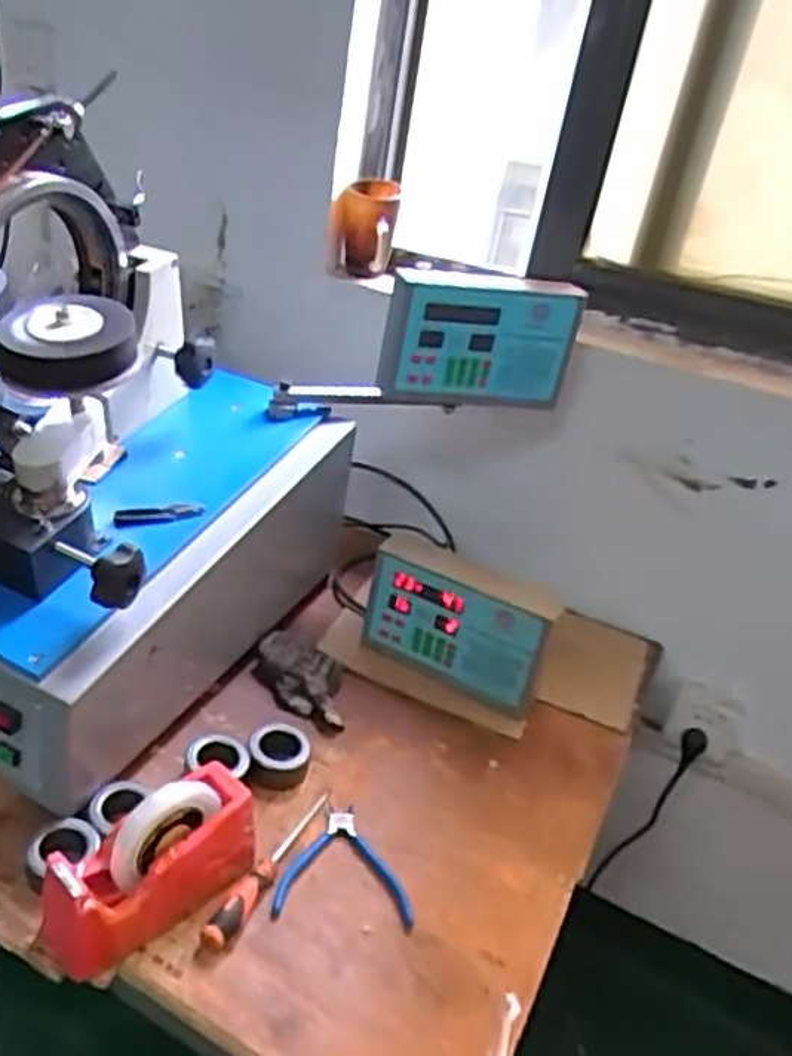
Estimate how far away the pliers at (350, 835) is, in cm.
87.4
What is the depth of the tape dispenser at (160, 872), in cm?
79.4
